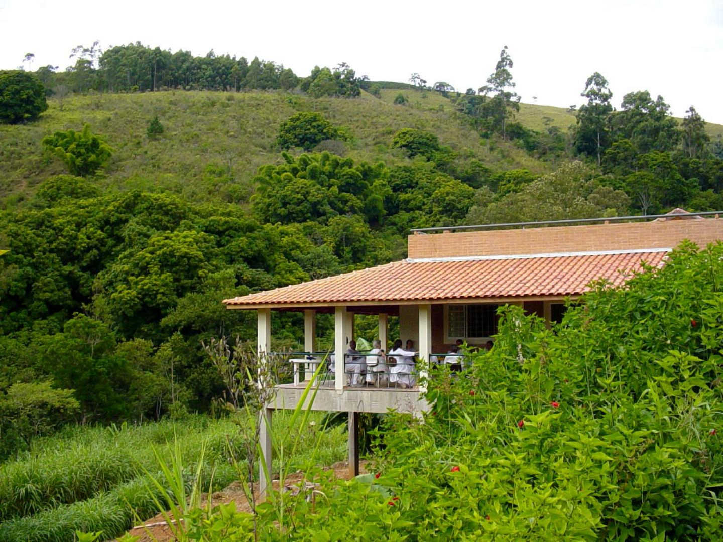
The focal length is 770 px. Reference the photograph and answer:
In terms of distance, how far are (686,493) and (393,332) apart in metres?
26.7

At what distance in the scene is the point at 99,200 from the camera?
33.2 metres

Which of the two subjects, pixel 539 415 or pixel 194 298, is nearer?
pixel 539 415

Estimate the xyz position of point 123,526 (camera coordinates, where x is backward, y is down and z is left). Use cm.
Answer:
(-1376, 455, 425)

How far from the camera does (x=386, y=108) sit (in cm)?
7175

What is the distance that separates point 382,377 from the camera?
14.1 m

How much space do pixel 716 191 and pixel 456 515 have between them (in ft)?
163

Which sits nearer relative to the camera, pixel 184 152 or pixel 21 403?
pixel 21 403

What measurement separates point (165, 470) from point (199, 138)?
55.4 metres

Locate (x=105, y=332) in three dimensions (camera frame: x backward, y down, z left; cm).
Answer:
(-2361, 190, 782)

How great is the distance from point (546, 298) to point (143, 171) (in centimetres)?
3821

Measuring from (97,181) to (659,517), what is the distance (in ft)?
140

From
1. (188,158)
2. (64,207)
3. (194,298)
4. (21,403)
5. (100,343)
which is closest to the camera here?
(21,403)

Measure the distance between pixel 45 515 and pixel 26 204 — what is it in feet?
84.2

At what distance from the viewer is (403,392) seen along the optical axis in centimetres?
1317

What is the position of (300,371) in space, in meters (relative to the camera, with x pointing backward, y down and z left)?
(-15.29, 1.98, 1.20)

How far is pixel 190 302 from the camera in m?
27.2

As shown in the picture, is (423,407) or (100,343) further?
(100,343)

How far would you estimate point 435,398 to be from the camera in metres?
4.63

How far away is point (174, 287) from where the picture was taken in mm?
28656

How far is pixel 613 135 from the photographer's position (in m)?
55.6

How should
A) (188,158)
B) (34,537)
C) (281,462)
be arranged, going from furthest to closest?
(188,158) > (34,537) > (281,462)

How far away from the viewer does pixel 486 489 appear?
2834mm
